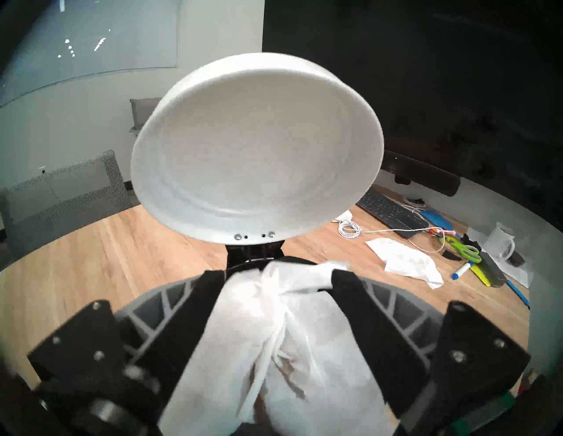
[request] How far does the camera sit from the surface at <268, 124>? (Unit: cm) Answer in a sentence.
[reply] In camera coordinates, the surface at <268, 124> has a depth of 14.4 centimeters.
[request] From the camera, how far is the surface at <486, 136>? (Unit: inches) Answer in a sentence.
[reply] The z-distance from the camera to the surface at <486, 136> is 20.6 inches.
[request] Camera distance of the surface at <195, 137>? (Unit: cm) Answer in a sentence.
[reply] From the viewpoint of this photo, the surface at <195, 137> is 13.6 centimeters away.
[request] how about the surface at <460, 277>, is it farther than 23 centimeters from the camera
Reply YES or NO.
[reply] YES
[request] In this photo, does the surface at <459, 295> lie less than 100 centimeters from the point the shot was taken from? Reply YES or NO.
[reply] YES
